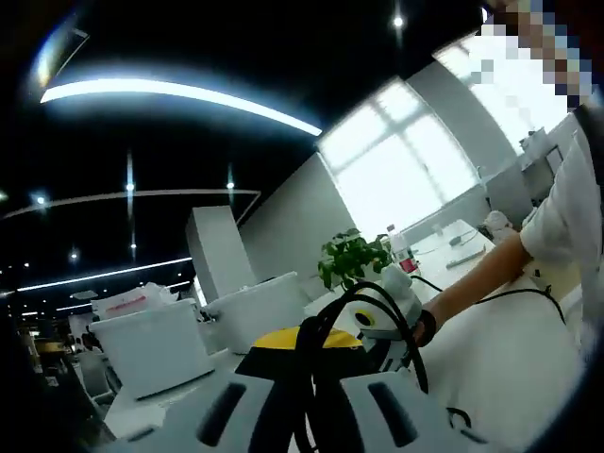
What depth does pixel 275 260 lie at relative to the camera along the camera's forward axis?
3875mm

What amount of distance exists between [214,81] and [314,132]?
1.507 m

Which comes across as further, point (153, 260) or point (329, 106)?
point (153, 260)

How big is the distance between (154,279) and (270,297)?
6.028 meters

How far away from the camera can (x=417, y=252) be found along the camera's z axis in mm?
1200

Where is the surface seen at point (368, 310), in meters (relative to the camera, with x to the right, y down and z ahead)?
(0.067, 0.090, 0.201)

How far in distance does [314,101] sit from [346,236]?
2135mm

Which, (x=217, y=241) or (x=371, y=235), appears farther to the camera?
(x=217, y=241)

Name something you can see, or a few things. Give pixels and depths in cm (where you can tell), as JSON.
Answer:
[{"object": "black data cable", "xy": [309, 387]}, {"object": "potted plant", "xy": [348, 260], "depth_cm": 94.8}]

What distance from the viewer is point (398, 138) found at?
218.9 cm

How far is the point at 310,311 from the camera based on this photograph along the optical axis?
3.565 ft

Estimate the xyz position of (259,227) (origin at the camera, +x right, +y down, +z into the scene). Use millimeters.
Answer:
(-1054, -45, 4152)

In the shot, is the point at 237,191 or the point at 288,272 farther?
the point at 288,272

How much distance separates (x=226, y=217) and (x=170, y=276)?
11.809 ft

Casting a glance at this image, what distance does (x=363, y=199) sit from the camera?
2.623 m

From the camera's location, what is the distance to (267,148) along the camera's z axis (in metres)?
2.823

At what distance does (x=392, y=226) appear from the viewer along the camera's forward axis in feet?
2.311

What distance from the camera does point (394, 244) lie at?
0.683 m
